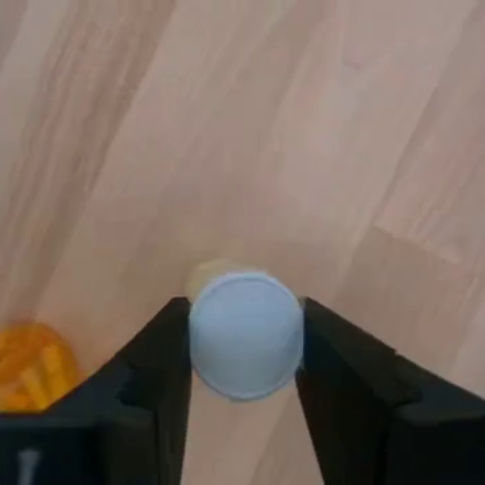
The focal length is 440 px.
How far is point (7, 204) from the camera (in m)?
0.150
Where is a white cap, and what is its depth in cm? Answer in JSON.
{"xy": [247, 310], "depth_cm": 9.1}
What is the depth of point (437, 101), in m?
0.149
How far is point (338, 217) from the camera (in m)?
0.150
